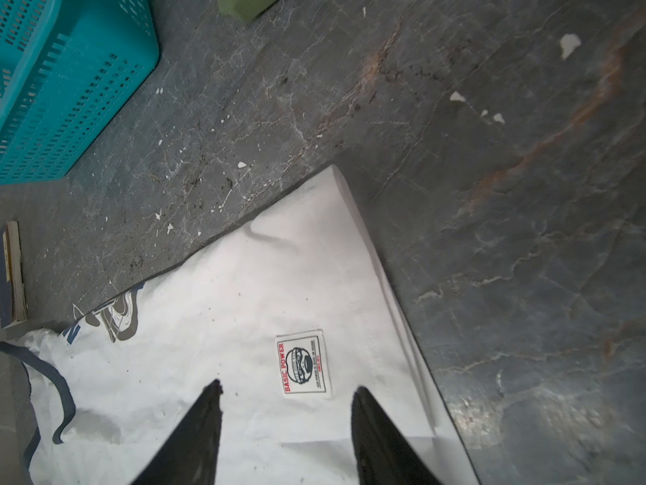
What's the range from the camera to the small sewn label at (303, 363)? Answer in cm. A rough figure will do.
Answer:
20 cm.
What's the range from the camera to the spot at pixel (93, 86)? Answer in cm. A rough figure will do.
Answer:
25 cm.
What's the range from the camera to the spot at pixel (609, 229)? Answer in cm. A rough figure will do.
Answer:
14 cm.
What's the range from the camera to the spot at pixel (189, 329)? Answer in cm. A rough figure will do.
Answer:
25 cm.
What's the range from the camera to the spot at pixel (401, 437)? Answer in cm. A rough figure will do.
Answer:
7 cm.
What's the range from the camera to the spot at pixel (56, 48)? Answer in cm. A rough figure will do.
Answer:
20 cm.
